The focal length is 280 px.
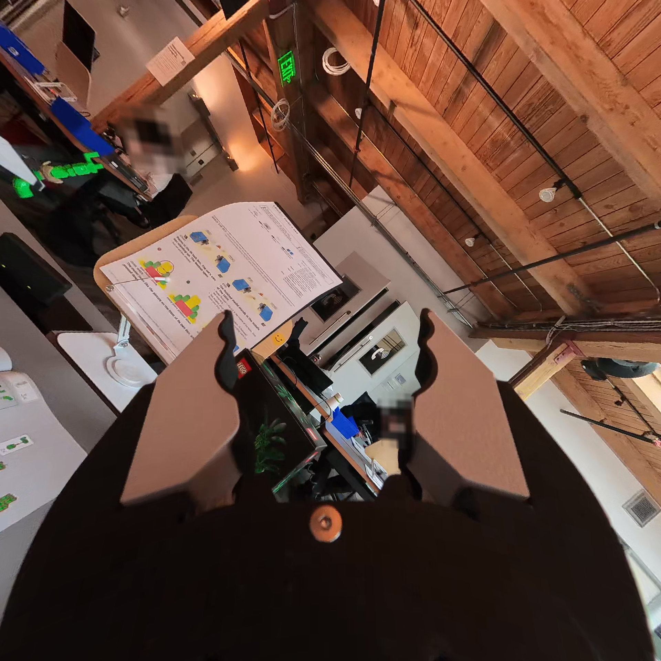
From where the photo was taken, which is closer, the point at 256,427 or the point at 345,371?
the point at 256,427

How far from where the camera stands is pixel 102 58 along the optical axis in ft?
15.30

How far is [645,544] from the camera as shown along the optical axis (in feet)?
13.86

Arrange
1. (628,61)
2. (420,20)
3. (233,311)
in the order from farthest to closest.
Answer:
(420,20) > (628,61) > (233,311)

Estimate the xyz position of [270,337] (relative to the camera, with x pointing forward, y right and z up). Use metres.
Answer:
(0.557, -0.120, -0.014)

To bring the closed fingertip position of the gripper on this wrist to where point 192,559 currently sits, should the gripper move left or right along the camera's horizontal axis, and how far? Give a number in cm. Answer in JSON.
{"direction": "left", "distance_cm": 2.1}

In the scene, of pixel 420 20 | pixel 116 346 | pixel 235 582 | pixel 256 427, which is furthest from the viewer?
pixel 420 20

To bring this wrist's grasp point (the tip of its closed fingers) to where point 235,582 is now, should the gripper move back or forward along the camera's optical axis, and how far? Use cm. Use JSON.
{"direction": "back", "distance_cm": 11.0}

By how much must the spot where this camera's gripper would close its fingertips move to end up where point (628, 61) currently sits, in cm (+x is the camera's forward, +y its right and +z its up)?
(147.5, 174.9, 156.6)

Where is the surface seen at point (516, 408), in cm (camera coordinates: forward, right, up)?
(7.7, 5.2, -2.2)

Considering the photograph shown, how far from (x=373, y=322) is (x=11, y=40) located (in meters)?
4.51

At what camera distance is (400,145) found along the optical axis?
12.132 feet

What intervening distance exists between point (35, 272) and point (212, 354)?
2.201ft

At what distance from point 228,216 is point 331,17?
3.74 m

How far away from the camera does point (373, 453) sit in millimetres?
1863

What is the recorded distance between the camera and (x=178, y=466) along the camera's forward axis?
63 millimetres

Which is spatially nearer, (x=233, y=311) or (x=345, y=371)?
(x=233, y=311)

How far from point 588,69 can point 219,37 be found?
3214mm

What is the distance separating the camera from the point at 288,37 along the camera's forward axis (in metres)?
3.31

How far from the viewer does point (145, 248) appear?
537 mm

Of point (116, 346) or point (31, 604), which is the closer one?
point (31, 604)

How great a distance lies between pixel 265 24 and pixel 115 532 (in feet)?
15.63

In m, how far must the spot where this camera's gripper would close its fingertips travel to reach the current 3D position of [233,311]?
0.44

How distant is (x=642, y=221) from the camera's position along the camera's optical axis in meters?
2.13

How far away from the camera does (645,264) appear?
2324mm

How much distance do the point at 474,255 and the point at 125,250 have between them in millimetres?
4437

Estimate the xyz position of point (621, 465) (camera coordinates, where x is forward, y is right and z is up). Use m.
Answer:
(4.248, 4.454, -2.070)
